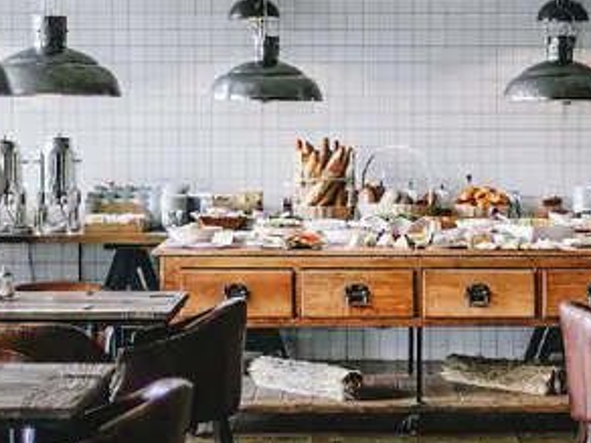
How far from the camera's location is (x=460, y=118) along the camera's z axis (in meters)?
10.2

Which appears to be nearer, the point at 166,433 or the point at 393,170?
the point at 166,433

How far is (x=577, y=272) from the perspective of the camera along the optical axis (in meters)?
7.64

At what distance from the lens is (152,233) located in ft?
31.1

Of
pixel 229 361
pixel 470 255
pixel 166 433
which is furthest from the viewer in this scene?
pixel 470 255

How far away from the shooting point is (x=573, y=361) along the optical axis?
19.8 ft

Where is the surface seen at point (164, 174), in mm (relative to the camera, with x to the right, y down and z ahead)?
(-895, -323, 10407)

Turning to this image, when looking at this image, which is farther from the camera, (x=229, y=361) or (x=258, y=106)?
(x=258, y=106)

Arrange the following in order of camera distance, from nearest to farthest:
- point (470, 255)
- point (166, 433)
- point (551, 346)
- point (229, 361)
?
point (166, 433), point (229, 361), point (470, 255), point (551, 346)

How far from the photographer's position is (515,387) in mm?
7818

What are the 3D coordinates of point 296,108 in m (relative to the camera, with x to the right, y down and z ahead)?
(0.01, -0.78, 10.30)

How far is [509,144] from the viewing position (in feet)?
33.4

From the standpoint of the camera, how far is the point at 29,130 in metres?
10.5

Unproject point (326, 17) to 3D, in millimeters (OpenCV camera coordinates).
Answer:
(218, -1413, 10268)

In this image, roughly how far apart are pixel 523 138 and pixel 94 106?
296 centimetres

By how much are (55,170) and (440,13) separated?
2801 millimetres

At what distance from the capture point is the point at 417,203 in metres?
9.93

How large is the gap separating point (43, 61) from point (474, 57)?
13.7 feet

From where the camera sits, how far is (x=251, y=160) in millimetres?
10349

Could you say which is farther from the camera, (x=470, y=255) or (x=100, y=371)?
(x=470, y=255)

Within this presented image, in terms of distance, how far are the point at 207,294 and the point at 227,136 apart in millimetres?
2780

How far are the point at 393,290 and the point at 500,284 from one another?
1.84 feet

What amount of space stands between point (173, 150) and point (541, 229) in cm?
325
